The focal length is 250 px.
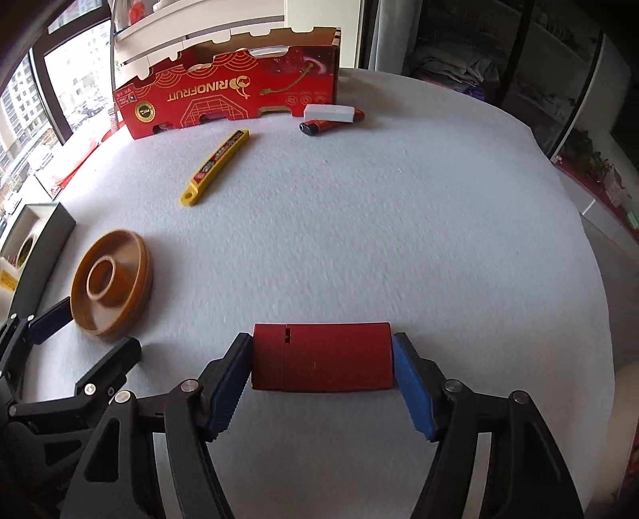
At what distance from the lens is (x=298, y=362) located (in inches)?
4.14

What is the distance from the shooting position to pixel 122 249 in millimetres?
139

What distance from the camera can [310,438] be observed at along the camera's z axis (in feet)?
0.329

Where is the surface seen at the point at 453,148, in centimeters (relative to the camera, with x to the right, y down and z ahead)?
(14.4, -13.6, 21.6)

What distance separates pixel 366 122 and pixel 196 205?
19.3 cm

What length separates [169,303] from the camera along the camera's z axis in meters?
0.131

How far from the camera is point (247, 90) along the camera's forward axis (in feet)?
0.657

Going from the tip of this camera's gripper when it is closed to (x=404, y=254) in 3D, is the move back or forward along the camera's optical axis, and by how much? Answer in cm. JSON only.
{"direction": "forward", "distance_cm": 2.1}

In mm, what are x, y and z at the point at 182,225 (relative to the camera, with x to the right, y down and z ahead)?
(-103, -35, 159)

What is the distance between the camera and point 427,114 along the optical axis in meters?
0.254

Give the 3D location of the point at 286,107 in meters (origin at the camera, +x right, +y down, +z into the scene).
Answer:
(-0.040, -0.182, 0.226)

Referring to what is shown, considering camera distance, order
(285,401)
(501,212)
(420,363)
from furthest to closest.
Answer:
(501,212) → (285,401) → (420,363)

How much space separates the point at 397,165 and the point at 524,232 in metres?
0.134

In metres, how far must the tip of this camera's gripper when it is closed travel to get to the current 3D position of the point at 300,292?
0.030

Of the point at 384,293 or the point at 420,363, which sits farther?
the point at 384,293

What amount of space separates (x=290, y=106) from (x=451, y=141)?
0.184 meters

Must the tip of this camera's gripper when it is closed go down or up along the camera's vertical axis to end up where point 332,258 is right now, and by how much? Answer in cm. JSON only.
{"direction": "up", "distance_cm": 4.5}

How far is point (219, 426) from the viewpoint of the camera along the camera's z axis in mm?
63

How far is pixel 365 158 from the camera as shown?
19.6 centimetres

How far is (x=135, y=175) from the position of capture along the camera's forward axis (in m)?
0.194

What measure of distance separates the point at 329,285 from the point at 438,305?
0.067 m

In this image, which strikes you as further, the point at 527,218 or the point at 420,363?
the point at 527,218

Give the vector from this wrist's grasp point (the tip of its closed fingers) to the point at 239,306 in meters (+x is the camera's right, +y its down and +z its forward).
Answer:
(-0.048, -0.018, 0.003)

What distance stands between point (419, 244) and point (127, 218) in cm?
24.0

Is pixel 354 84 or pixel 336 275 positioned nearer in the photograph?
pixel 336 275

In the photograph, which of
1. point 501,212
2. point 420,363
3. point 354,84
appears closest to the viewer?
point 420,363

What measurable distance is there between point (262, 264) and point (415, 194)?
0.415ft
